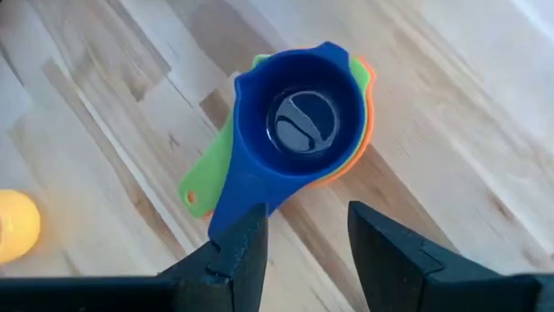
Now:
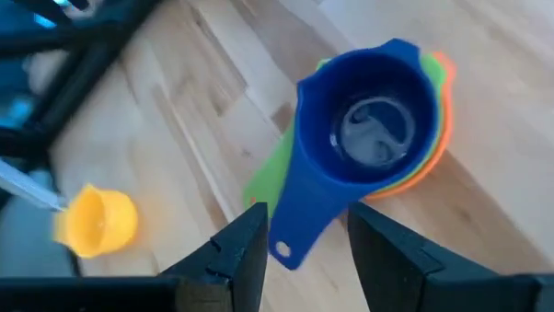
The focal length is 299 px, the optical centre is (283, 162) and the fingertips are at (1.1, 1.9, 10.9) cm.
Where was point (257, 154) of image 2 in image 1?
[186, 142]
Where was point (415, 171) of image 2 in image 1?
[345, 163]
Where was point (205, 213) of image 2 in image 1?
[134, 211]
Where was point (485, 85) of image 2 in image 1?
[397, 85]
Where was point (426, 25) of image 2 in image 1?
[347, 26]
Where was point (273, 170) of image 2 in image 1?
[213, 164]
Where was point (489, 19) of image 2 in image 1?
[395, 24]
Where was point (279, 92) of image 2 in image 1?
[205, 77]
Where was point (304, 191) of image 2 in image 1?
[246, 184]
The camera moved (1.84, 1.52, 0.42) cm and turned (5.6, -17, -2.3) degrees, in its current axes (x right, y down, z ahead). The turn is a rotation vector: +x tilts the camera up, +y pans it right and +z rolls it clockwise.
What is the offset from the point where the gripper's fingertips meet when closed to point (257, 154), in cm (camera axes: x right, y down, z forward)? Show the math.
In image 1: (186, 142)
Lens distortion: small
Corrected for the turn = (186, 142) rotated by (-5.6, 17, 2.3) degrees = (278, 170)
Parallax in x = 278 - 257 = 21 px
Pixels from centre = 278 - 283 = -5 px
Depth = (focal length · move right - pixels from centre · move ahead) / parallax = (299 · 1.84 - (-5) · 0.42) / 21 = (550.16 - (-2.1)) / 21 = 552.26 / 21 = 26.3 cm
Right of the camera = (x - centre x) · depth / focal length = (257 - 283) · 26.3 / 299 = -2.3 cm
Down from the camera = (y - centre y) · depth / focal length = (154 - 162) · 26.3 / 299 = -0.7 cm
From the fingertips = (right, down, depth) - fingertips = (-2.3, -0.7, 26.3) - (1.1, 1.9, 10.9) = (-3.4, -2.6, 15.4) cm
If I closed now, would that point be between the fingertips? no
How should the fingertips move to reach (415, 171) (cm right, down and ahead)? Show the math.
In image 1: (345, 163)
Lens distortion: small
Corrected for the turn = (345, 163) rotated by (-5.6, 17, 2.3) degrees = (447, 199)
Parallax in x = 447 - 415 = 32 px
Pixels from centre = 447 - 283 = 164 px
Depth = (focal length · move right - pixels from centre · move ahead) / parallax = (299 · 1.84 - 164 · 0.42) / 32 = (550.16 - 68.88) / 32 = 481.28 / 32 = 15.0 cm
Right of the camera = (x - centre x) · depth / focal length = (415 - 283) · 15.0 / 299 = 6.6 cm
Down from the camera = (y - centre y) · depth / focal length = (171 - 162) · 15.0 / 299 = 0.5 cm
From the fingertips = (right, down, depth) - fingertips = (6.6, 0.5, 15.0) - (1.1, 1.9, 10.9) = (5.5, -1.4, 4.1) cm
If I closed now, would that point be between the fingertips? no
